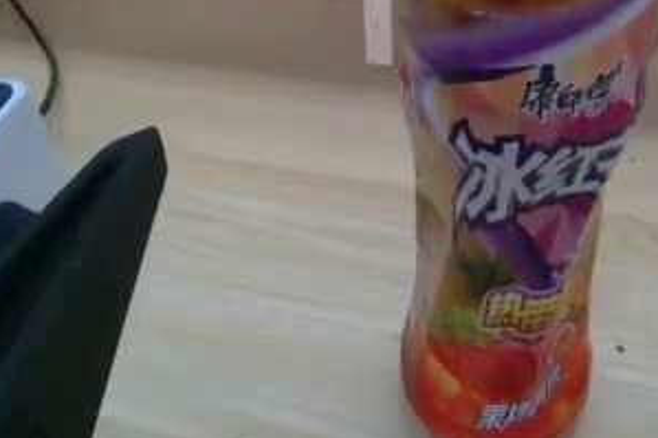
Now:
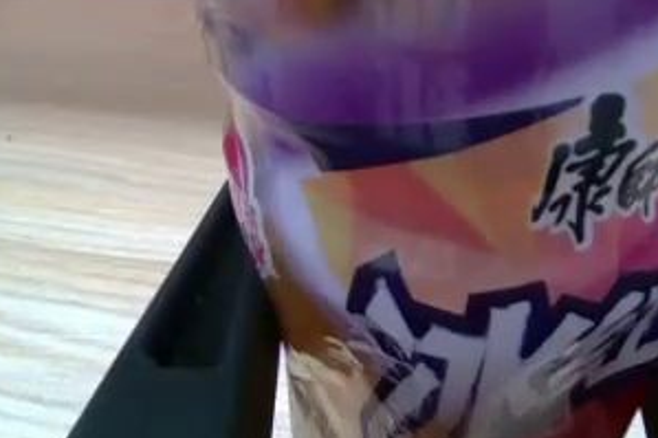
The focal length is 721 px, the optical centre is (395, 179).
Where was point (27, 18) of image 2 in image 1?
[182, 1]
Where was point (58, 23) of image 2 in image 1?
[207, 6]
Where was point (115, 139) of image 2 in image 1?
[264, 91]
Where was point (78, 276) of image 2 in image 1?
[247, 178]
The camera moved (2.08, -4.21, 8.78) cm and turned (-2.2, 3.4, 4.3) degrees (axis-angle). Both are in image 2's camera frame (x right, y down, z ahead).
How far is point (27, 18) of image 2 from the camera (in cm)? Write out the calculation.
Match in image 1: (182, 1)
Lens distortion: small
Corrected for the turn = (182, 1) rotated by (2.2, -3.4, -4.3) degrees = (118, -14)
Parallax in x = 118 - 27 = 91 px
Pixels from centre = 118 - 395 = -277 px
Depth = (focal length * move right - pixels from centre * move ahead) / parallax = (721 * 2.08 - (-277) * 8.78) / 91 = (1499.68 - (-2432.06)) / 91 = 3931.74 / 91 = 43.2 cm
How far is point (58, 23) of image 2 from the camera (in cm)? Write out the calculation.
Match in image 1: (207, 6)
Lens distortion: small
Corrected for the turn = (207, 6) rotated by (2.2, -3.4, -4.3) degrees = (145, -10)
Parallax in x = 145 - 58 = 87 px
Pixels from centre = 145 - 395 = -250 px
Depth = (focal length * move right - pixels from centre * move ahead) / parallax = (721 * 2.08 - (-250) * 8.78) / 87 = (1499.68 - (-2195)) / 87 = 3694.68 / 87 = 42.5 cm
